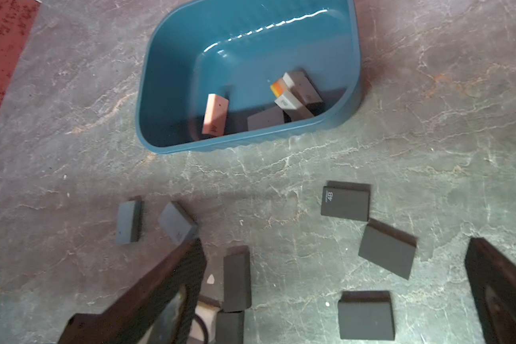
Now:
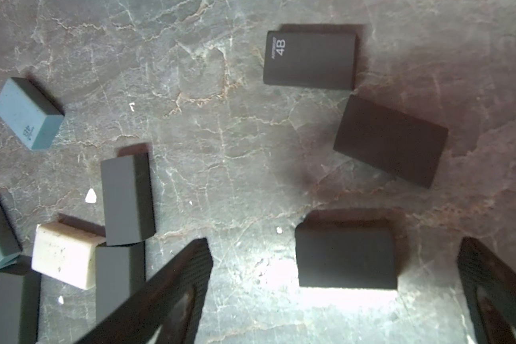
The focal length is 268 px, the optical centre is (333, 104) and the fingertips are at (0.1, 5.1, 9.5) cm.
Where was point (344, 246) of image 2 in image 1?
[364, 314]
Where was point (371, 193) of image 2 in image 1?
[379, 281]
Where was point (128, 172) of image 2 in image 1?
[240, 264]
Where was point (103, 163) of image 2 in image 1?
[225, 257]
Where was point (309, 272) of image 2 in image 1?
[345, 330]
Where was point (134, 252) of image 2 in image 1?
[240, 317]
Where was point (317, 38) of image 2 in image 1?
[349, 192]
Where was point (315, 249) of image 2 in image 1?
[348, 315]
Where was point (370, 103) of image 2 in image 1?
[376, 228]
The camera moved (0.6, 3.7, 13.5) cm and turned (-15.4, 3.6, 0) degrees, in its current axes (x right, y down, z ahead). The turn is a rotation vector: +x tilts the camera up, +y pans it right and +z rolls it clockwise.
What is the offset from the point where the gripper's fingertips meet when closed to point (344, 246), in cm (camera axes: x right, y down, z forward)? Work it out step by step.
Same point in image 1: (364, 314)
Lens distortion: small, but non-square pixels can throw off triangulation
Depth ≈ 11.7 cm
Right of the camera ≈ 0.5 cm
Down from the camera ≈ 5.8 cm
Offset = (right, down, depth) − fingertips = (0.5, 5.8, 11.7) − (0.1, 5.1, 9.5) = (0.4, 0.7, 2.2) cm
Between the fingers? no
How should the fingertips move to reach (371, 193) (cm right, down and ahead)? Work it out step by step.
Same point in image 1: (379, 281)
Lens distortion: small
With the camera's turn undone = (379, 281) rotated by (15.4, -3.6, 0) degrees = (357, 190)
Parallax in x = 357 − 371 = -14 px
Pixels from centre = 357 − 333 = 24 px
Depth = (focal length × move right − pixels from centre × move ahead) ÷ parallax = (268 × 0.6 − 24 × 13.5) ÷ (-14) = (160.8 − 324) ÷ (-14) = -163.2 ÷ (-14) = 11.7 cm
Right of the camera ≈ 1.6 cm
Down from the camera ≈ 3.6 cm
Offset = (right, down, depth) − fingertips = (1.6, 3.6, 11.7) − (0.1, 5.1, 9.5) = (1.5, -1.5, 2.2) cm
Between the fingers? no
